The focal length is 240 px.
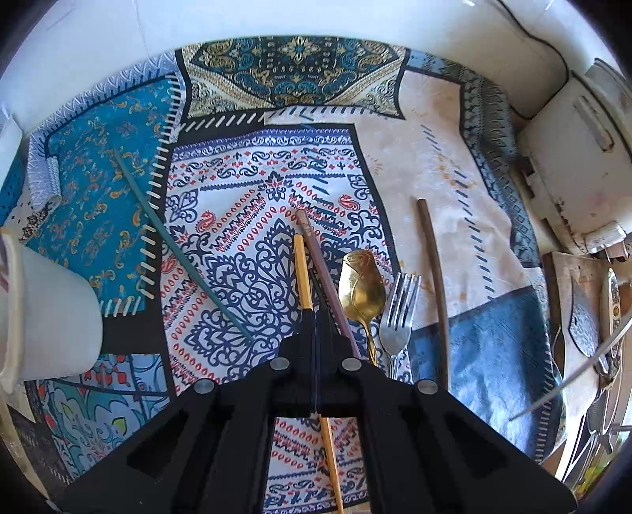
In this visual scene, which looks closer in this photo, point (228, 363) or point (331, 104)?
point (228, 363)

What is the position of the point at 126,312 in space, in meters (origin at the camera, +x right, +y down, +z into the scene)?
(-0.135, 0.041, 0.130)

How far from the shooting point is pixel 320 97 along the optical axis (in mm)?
220

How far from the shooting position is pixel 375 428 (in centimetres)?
5.1

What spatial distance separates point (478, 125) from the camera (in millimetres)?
227

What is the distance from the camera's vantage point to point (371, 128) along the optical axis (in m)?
0.21

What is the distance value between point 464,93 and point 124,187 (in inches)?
15.72

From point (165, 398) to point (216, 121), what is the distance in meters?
0.23

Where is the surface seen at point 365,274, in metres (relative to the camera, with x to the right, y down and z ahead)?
(0.031, 0.013, 0.155)

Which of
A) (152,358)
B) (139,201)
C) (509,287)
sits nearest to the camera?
(152,358)

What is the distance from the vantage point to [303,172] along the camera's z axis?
183 millimetres

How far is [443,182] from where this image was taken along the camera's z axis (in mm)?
208

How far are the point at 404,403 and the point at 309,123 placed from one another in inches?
8.62

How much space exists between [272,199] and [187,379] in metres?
0.14

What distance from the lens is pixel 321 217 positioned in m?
0.17

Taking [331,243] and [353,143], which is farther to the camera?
[353,143]

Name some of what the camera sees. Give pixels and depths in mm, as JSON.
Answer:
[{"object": "yellow chopstick", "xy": [301, 273], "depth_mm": 157}]

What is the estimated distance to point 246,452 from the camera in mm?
43
